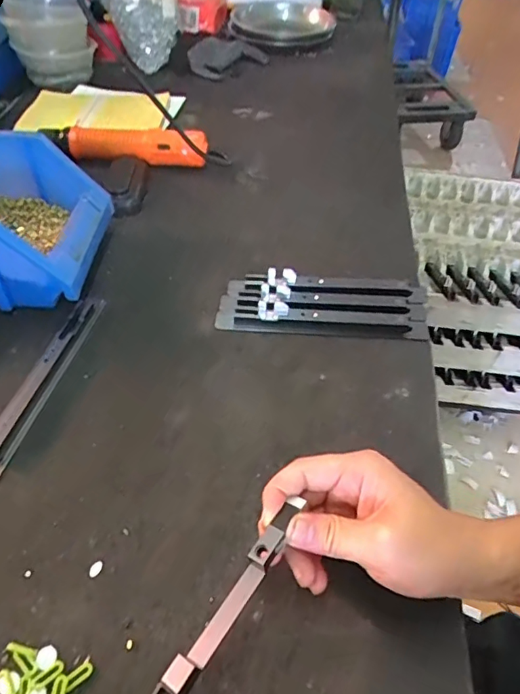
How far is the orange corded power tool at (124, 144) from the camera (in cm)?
67.3
